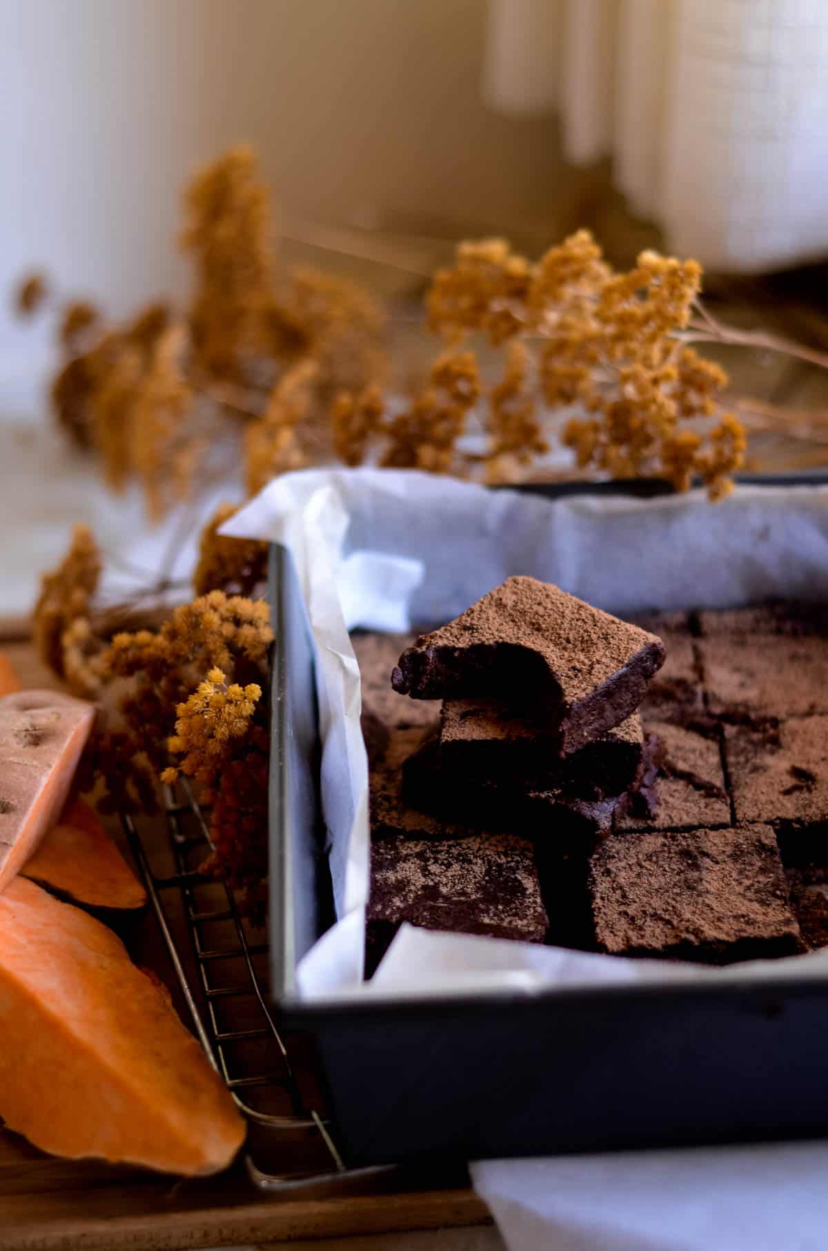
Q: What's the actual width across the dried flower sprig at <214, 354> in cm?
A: 10.4
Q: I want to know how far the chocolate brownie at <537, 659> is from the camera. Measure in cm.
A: 40.0
